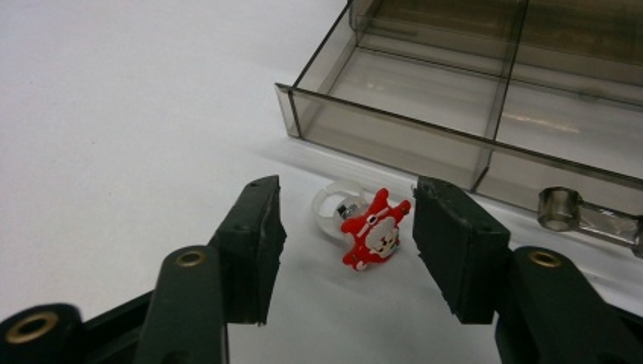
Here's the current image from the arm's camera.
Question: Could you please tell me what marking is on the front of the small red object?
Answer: A pale, face-like design

Question: Determine the distance from the pulled-out drawer at pixel x=423, y=144 to the spot at x=599, y=196. A rough figure will do.
Answer: ~5 cm.

Question: the depth at the spot at x=273, y=308? A rough figure will do.
Answer: ~11 cm.

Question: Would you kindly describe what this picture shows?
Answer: Two dark gripper fingers are on either side of a small red trinket with a clear ring on a white surface, near a see-through, smoky-tinted drawer.

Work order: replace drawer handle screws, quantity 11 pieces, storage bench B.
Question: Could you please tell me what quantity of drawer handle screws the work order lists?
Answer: The work order lists 11 pieces.

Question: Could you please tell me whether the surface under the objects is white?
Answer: Yes, it is.

Question: Who's closer to the camera, the pulled-out drawer at pixel x=423, y=144 or the spot at x=72, y=193?
Answer: The pulled-out drawer at pixel x=423, y=144.

